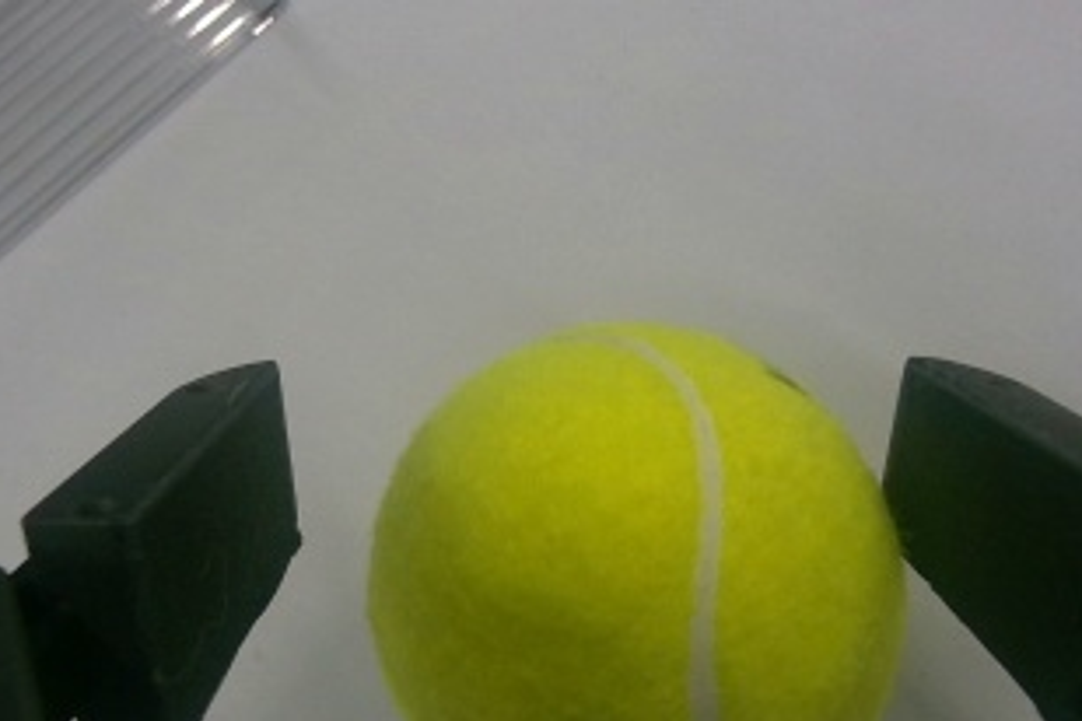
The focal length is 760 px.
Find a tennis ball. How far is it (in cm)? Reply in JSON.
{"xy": [635, 561], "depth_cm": 7.3}
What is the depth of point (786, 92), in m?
0.169
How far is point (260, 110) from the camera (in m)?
0.205
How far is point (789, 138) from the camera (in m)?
0.164
